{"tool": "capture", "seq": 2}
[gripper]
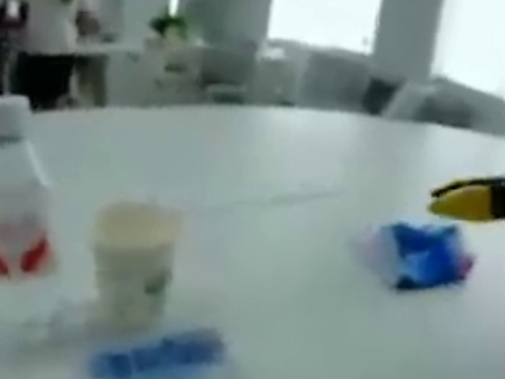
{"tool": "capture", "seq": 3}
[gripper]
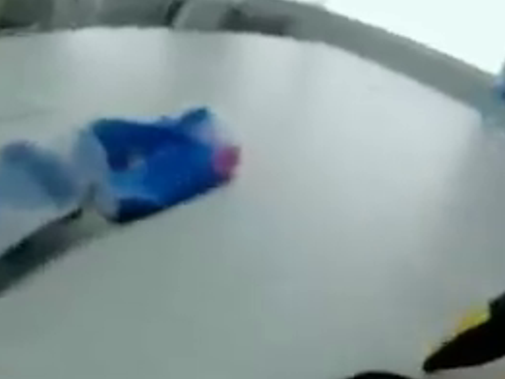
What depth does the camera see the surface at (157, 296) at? 19.7 centimetres.
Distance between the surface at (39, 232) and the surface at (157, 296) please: 8.7 centimetres.
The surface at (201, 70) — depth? 69.5 centimetres.
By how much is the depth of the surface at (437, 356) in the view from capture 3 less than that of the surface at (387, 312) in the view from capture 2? 17.0 centimetres.
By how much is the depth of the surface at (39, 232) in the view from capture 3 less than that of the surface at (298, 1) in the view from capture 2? 369.5 centimetres.
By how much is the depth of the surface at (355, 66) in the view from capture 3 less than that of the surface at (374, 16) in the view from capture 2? 177.3 centimetres.
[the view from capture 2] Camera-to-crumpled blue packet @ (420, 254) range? 44.3 centimetres.
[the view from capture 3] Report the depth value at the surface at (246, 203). 30.3 centimetres.
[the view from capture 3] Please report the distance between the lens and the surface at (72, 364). 14.9 centimetres.
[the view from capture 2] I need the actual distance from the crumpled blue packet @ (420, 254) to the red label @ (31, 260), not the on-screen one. 39.7 centimetres.
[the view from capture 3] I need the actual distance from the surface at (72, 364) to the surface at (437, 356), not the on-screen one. 17.9 centimetres.
